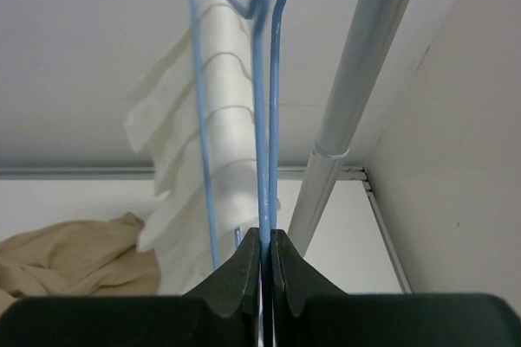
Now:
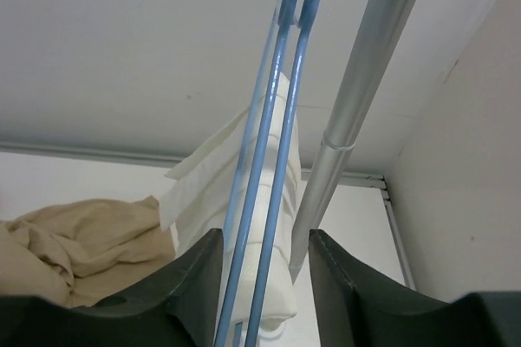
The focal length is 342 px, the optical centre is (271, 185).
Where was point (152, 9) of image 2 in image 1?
[109, 15]
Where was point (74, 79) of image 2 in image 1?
[30, 95]
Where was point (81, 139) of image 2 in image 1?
[45, 159]
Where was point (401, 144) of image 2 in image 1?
[378, 133]
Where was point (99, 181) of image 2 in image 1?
[70, 202]
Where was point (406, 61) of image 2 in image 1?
hidden
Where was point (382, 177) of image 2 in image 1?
[362, 168]
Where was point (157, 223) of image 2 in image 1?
[137, 240]
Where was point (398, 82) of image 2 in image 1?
hidden
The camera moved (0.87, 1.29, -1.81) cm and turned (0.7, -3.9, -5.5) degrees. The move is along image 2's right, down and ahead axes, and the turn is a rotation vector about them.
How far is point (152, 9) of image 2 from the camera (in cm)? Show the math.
Same point in image 1: (109, 15)
Lens distortion: small
With the camera's turn undone = (109, 15) rotated by (-0.7, 3.9, 5.5) degrees = (154, 12)
Disparity in y = 12 - 9 = 3 px, too small to triangulate
Depth ≈ 52.3 cm
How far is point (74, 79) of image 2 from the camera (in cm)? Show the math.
Same point in image 1: (30, 95)
Lens distortion: small
With the camera's turn undone = (30, 95) rotated by (-0.7, 3.9, 5.5) degrees = (73, 83)
Disparity in y = 83 - 79 = 4 px, too small to triangulate
Depth ≈ 61.2 cm
